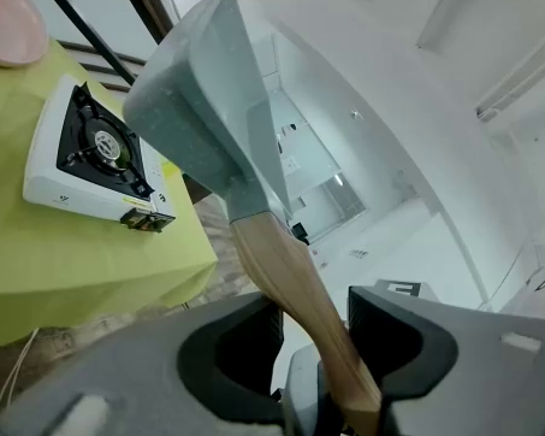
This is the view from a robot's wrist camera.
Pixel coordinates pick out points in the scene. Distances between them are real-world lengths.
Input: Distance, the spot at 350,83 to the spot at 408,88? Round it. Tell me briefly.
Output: Roughly 0.7m in a straight line.
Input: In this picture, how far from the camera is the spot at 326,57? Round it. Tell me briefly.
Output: Close to 1.5m.
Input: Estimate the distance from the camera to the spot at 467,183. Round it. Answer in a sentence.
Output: The depth is 1.1m.
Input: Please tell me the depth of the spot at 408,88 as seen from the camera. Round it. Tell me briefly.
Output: 1.3m, roughly.
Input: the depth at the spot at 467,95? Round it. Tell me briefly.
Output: Roughly 1.1m.
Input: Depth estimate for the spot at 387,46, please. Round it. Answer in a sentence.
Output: The depth is 1.4m.
